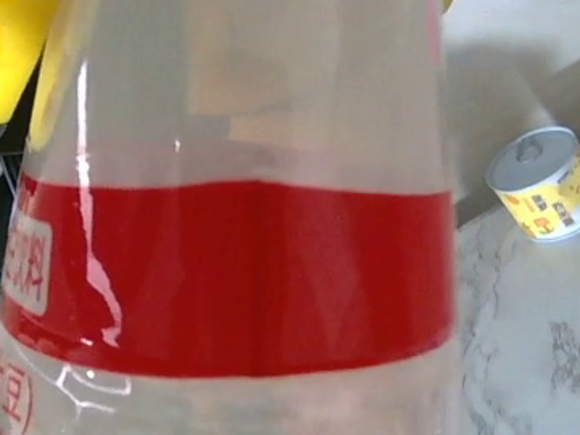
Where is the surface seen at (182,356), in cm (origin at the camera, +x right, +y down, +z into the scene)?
(-0.9, 1.2, 5.4)

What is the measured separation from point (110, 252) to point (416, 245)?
2.9 centimetres

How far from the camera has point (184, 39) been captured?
0.054 meters

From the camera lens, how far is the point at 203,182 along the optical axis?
0.177 ft

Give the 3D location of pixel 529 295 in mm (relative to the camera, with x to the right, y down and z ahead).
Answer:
(192, 64, 537)

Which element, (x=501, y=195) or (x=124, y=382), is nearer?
(x=124, y=382)

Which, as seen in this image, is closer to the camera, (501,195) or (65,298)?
(65,298)

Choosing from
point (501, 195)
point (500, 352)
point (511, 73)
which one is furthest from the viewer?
point (511, 73)

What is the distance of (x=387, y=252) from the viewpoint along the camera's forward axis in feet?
0.196

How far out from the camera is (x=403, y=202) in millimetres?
61

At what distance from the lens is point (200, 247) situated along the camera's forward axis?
0.177ft

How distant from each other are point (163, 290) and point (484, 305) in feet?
1.775

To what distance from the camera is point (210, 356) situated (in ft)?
0.178

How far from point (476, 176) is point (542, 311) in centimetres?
21.3

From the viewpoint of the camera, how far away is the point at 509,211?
624 millimetres

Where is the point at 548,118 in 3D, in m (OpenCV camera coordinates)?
(0.252, -0.097, 0.665)

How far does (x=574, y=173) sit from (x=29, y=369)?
53.4 cm

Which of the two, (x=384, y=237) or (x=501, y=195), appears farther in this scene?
(x=501, y=195)

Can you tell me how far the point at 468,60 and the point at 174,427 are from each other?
2.045 feet

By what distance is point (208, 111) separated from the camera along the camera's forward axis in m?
0.054

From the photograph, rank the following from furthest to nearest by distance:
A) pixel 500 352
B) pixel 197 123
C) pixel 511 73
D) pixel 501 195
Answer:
pixel 511 73
pixel 501 195
pixel 500 352
pixel 197 123

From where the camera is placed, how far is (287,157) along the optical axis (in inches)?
2.19
